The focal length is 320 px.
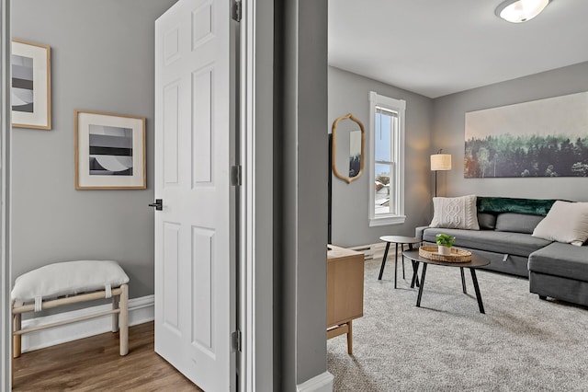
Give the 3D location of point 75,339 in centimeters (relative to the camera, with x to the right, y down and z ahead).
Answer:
(-149, 98, 221)

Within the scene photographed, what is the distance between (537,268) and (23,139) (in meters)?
4.23

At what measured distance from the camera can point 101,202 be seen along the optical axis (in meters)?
2.34

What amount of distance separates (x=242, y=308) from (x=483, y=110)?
503 centimetres

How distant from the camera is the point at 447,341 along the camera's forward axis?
2.20m

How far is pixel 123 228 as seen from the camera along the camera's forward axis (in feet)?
7.97

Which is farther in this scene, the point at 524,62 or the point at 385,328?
the point at 524,62

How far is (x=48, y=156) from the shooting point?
2.14 metres

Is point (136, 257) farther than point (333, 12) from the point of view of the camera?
No

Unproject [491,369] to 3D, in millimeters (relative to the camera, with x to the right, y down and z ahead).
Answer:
(1137, 999, 1866)

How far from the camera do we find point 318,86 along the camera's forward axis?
4.83ft

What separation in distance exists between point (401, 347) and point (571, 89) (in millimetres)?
4230

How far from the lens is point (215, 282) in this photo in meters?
1.53

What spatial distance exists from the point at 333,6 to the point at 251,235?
244 centimetres

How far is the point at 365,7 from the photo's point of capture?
2.87 m

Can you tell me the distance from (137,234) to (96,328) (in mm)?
707

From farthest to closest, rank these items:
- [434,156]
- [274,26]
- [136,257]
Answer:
[434,156], [136,257], [274,26]

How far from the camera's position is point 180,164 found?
1.80 m

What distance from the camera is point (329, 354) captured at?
6.70 ft

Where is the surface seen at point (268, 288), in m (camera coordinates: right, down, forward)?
(-0.11, 0.40, 1.41)

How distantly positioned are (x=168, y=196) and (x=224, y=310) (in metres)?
0.80

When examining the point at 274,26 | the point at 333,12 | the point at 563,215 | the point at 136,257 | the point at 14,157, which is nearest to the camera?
the point at 274,26

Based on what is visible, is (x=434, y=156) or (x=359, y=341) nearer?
(x=359, y=341)
